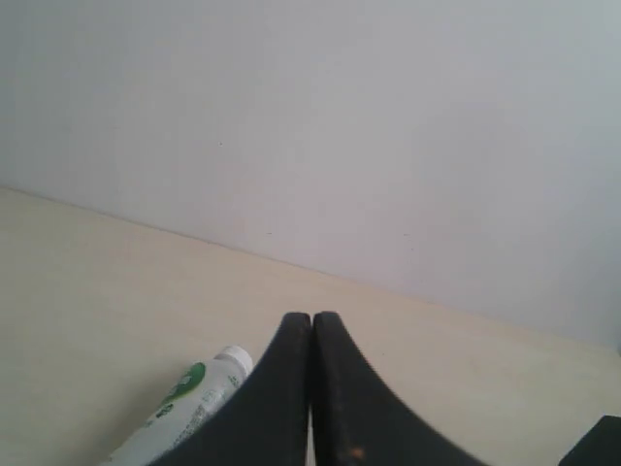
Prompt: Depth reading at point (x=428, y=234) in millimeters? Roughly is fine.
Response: 670 mm

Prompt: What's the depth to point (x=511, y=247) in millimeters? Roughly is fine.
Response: 657 mm

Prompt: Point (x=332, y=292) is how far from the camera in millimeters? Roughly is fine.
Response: 697 mm

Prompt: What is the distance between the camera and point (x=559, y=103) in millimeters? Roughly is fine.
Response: 559 mm

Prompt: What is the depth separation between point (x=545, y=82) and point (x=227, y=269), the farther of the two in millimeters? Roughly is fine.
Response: 143 mm

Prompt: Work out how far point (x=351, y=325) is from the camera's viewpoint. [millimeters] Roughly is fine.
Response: 641 mm

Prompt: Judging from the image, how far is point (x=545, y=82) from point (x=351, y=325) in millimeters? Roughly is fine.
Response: 379 mm

